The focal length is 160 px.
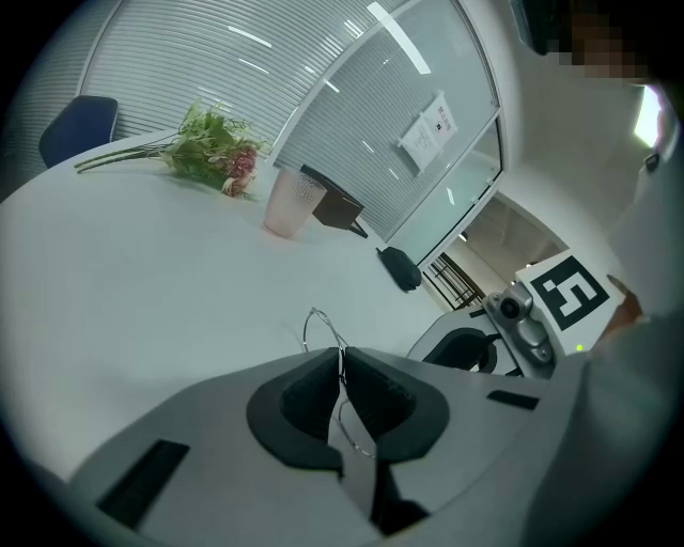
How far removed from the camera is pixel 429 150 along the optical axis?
867 millimetres

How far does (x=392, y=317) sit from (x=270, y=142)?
32.33 inches

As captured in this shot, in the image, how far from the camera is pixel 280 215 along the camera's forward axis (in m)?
0.221

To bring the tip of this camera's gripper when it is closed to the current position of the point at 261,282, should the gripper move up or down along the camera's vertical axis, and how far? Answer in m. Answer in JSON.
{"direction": "up", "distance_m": 0.041}

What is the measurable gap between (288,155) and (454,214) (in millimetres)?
1972

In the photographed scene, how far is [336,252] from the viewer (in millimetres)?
334

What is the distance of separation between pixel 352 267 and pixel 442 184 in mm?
1395

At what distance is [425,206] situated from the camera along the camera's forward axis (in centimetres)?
125.9

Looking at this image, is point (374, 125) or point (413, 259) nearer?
point (374, 125)

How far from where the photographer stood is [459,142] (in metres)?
0.901

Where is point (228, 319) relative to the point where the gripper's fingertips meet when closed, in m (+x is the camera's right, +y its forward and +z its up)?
(-0.098, 0.000, 0.014)

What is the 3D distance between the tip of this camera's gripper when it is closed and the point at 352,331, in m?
0.082

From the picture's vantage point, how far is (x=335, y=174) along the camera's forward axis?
2.677 feet

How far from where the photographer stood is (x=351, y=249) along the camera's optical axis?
0.406m

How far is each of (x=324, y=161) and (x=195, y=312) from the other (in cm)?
88.3

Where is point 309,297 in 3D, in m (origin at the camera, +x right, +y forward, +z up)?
(-0.039, 0.190, -0.032)

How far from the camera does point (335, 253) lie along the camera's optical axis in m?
0.327

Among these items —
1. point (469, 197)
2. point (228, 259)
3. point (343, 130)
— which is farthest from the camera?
point (469, 197)

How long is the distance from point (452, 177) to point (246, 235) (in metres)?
1.804

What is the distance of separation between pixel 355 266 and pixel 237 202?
0.259m

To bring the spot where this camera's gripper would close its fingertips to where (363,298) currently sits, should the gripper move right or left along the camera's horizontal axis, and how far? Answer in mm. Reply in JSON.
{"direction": "right", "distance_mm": 29}

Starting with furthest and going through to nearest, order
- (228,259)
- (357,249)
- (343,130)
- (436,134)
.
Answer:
(436,134) > (343,130) > (357,249) > (228,259)

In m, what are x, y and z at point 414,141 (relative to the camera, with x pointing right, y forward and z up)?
(0.450, 0.793, 0.808)

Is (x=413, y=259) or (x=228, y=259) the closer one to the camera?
(x=228, y=259)

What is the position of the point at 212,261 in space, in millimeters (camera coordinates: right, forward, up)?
(-130, 137, 10)

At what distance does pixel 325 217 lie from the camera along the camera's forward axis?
1.357 ft

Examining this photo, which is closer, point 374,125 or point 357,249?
point 357,249
